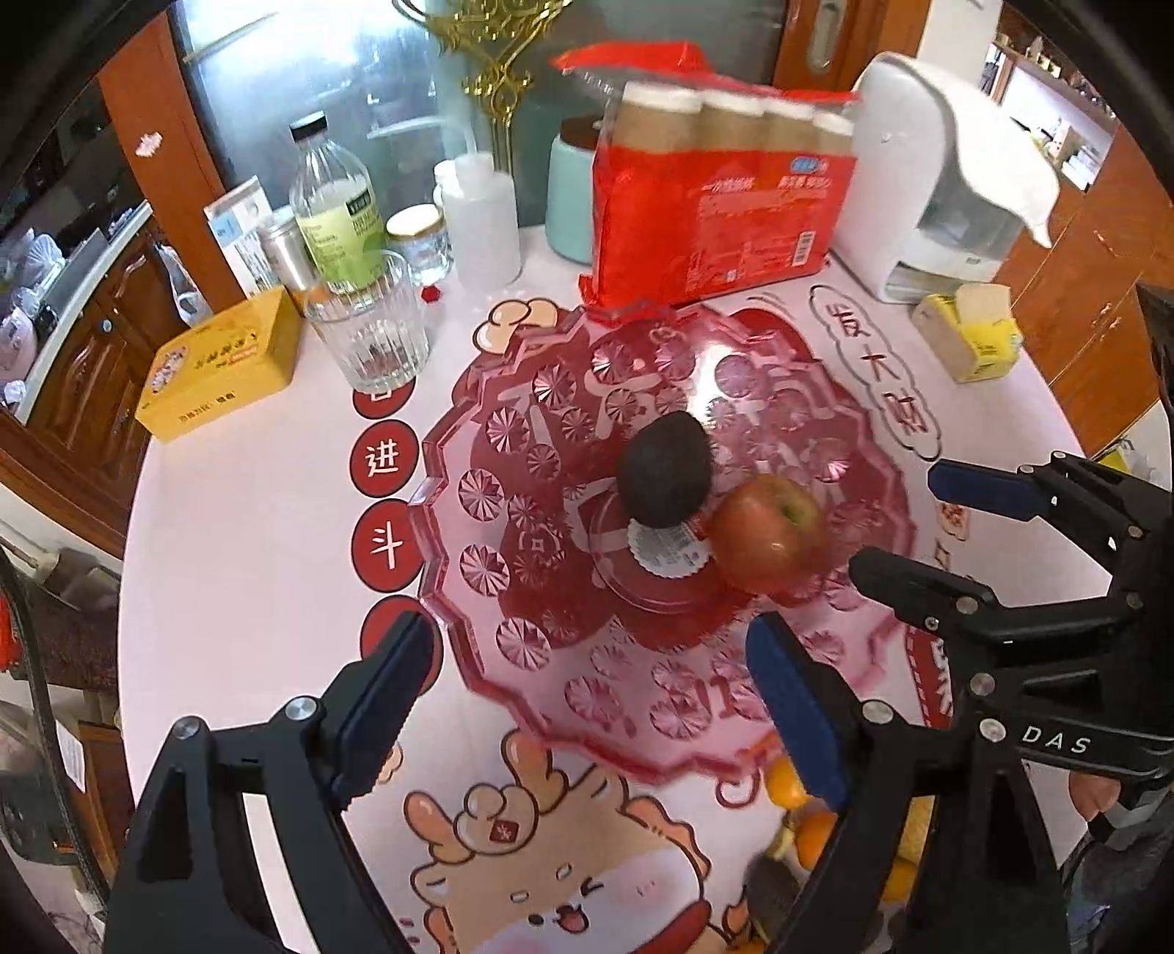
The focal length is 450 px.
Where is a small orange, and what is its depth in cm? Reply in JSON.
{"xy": [813, 833], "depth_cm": 17.6}
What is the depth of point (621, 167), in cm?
24.6
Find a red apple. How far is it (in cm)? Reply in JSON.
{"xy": [768, 534], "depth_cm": 21.5}
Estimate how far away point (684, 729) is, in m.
0.182
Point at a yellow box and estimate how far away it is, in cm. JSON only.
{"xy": [238, 359], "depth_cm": 28.5}
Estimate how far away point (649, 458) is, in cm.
23.1
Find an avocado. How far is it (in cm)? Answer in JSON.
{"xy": [666, 465], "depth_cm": 23.0}
